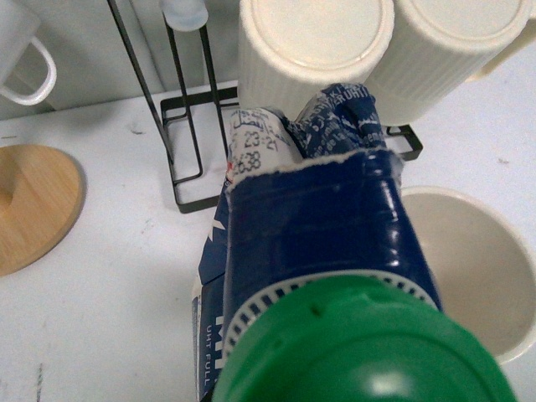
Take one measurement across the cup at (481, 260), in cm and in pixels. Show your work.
Physical size ≈ 9.4 cm
Opposite edges: (454, 191), (518, 356)
Apparent size = √((518 − 454)² + (356 − 191)²) = 177 px
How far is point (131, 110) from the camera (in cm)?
34.4
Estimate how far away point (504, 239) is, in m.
0.204
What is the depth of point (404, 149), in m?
0.318
